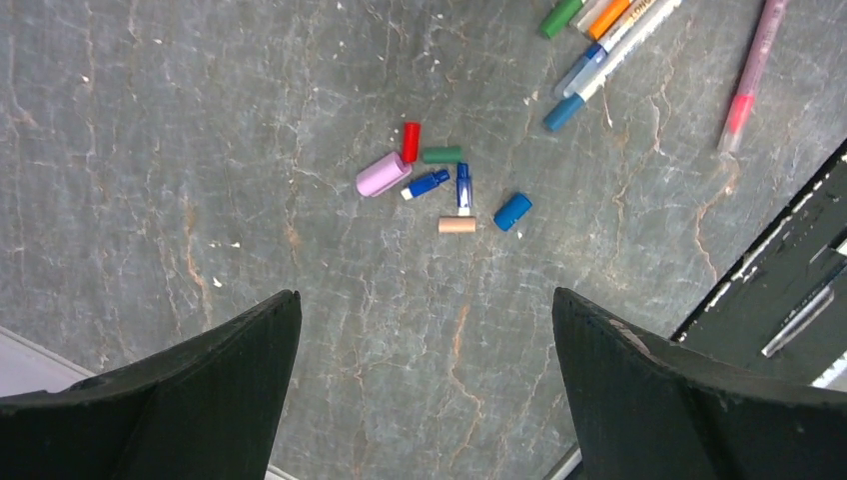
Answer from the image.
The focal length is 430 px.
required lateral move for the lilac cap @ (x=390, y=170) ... left
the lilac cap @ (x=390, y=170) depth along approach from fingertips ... 176 mm
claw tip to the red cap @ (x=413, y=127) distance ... 218 mm
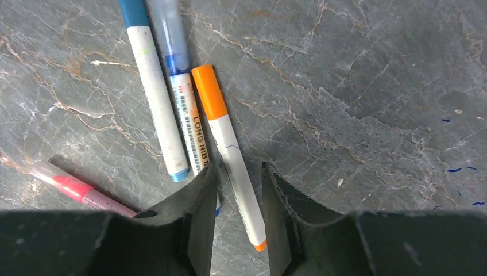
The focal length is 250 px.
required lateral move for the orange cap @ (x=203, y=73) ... left
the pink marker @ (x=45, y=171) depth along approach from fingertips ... 7 mm
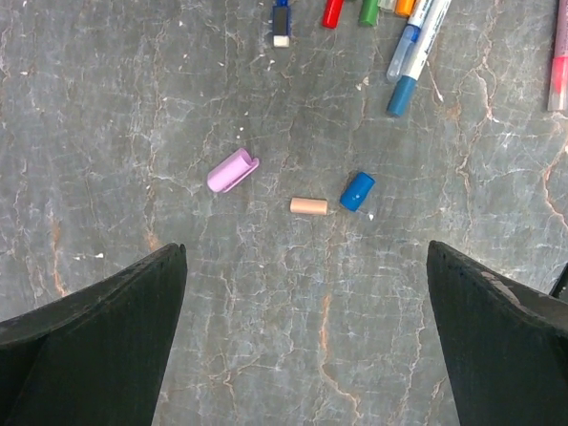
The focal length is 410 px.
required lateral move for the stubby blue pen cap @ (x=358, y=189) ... right
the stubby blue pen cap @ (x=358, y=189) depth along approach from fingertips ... 135 mm
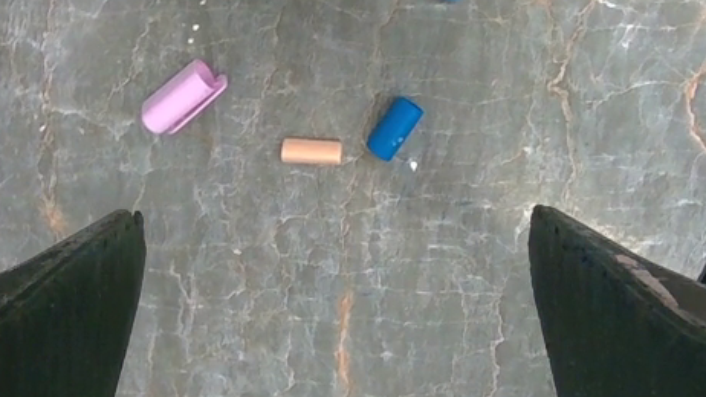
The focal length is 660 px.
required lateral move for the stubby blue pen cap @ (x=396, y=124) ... right
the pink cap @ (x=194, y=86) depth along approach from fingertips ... 145 mm
